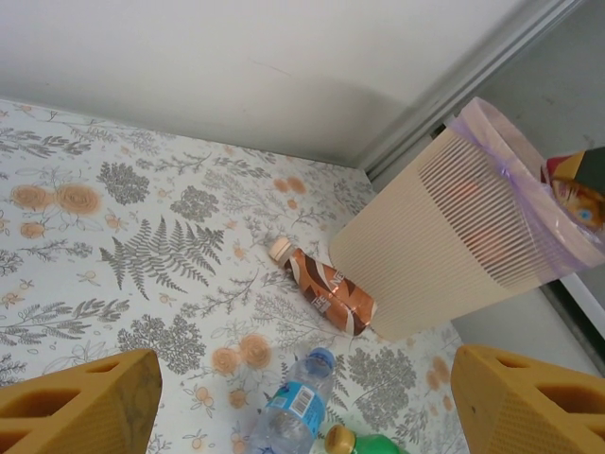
- Would telling the robot to swing its gripper leftward in the camera frame send it toward it or away from it, with respect to the brown bottle at (341,302)?
1: toward it
2: away from it
- 2: away from it
- Is `depth(the blue-capped bottle at (290,420)) - depth(the brown bottle at (341,302))` negative or positive?
1: negative
2: positive
- 1: negative
- With +z pointing forward from the camera, does the blue-capped bottle at (290,420) have the greater z coordinate compared with the brown bottle at (341,302)?
1: no
2: yes
- 1: no
- If a horizontal line swept down the image from its top edge, which would it touch first, the brown bottle at (341,302) or the blue-capped bottle at (290,420)?
1: the blue-capped bottle
2: the brown bottle
- 2: the brown bottle
